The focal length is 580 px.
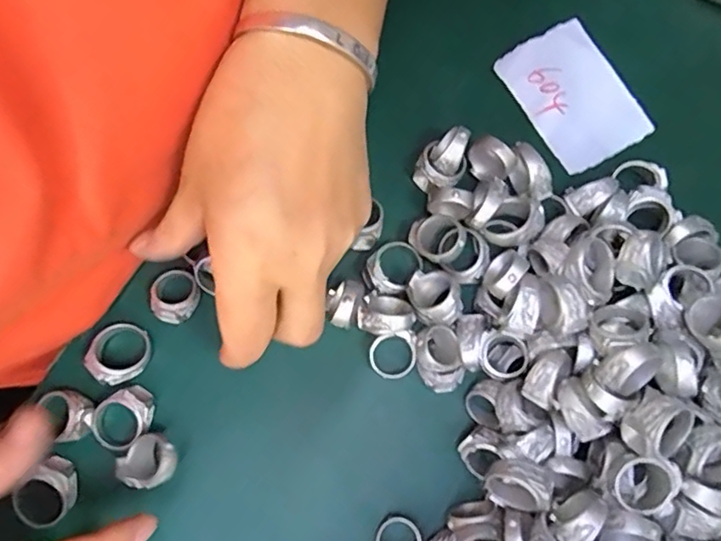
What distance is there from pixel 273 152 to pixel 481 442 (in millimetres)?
163

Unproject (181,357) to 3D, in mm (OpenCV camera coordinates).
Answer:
(-89, 44, 287)

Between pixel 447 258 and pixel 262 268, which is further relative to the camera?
pixel 447 258

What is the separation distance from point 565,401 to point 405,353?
0.252 ft

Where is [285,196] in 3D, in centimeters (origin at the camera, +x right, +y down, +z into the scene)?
(-2.6, -2.6, 20.1)

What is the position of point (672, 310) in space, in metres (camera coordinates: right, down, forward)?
(0.139, 0.018, 0.257)

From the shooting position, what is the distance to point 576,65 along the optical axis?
0.316 meters

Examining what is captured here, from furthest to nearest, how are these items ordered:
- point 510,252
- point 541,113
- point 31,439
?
point 541,113
point 510,252
point 31,439

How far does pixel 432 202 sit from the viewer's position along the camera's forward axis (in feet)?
0.935

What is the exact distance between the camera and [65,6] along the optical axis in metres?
0.171

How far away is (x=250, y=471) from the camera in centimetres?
28.3

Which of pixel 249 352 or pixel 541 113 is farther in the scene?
pixel 541 113

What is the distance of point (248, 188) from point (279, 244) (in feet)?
0.072

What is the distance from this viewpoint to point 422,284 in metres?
0.278

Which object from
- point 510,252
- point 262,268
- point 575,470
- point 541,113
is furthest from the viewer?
point 541,113

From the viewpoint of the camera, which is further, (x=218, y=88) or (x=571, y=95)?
(x=571, y=95)

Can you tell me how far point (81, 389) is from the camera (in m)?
0.281

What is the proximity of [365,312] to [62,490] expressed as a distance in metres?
0.162

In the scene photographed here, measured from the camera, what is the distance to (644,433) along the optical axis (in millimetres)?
228

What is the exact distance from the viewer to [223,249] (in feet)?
0.673

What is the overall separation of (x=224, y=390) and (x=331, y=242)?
4.57 inches

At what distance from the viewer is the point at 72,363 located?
28.4 cm
